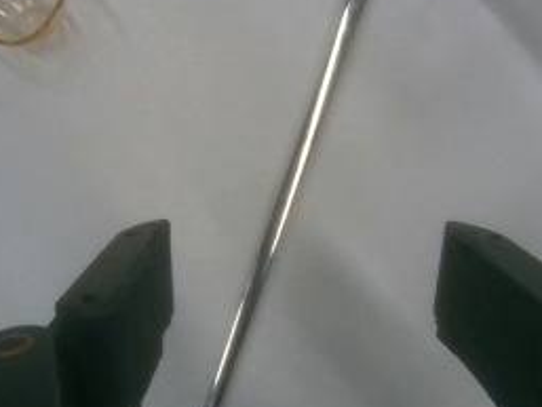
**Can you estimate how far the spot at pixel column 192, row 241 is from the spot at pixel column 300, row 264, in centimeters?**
Around 3.5 cm

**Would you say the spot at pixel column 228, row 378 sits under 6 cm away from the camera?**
No

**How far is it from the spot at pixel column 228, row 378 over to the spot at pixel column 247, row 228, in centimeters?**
Around 4.7 cm

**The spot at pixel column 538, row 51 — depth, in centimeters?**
Around 15.5 cm

